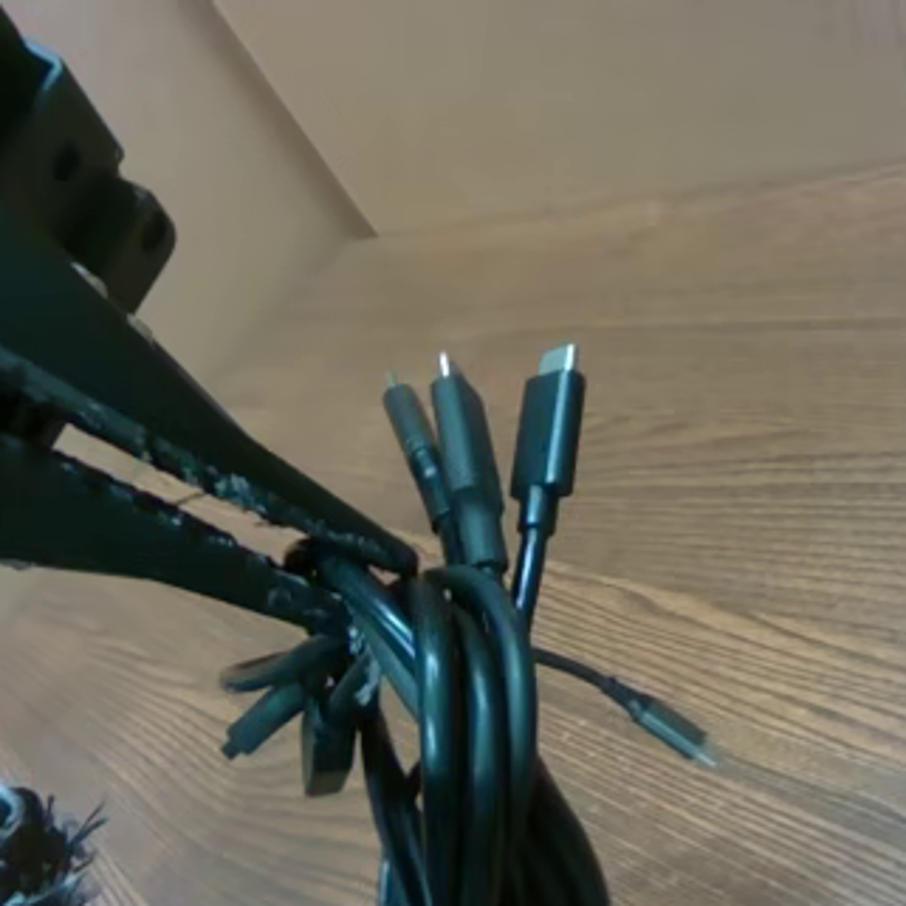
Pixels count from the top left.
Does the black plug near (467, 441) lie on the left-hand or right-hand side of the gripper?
left
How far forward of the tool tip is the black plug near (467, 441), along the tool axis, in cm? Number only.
6.6
